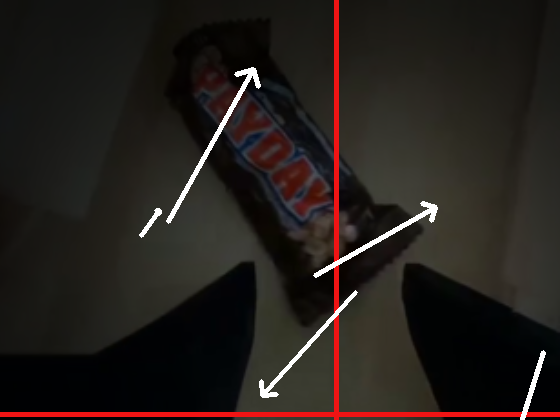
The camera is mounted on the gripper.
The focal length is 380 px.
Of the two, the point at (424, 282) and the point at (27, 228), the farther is the point at (27, 228).
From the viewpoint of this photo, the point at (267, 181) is 10.9 centimetres away.
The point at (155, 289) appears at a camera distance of 12.4 centimetres.
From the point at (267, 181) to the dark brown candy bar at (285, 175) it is 0.5 centimetres.
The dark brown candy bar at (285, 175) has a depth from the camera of 10.7 centimetres.
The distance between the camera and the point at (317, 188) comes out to 10.6 centimetres.
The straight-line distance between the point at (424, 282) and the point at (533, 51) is 10.0 centimetres.
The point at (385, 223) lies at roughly 10.7 centimetres from the camera.
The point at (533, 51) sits 13.0 centimetres from the camera.
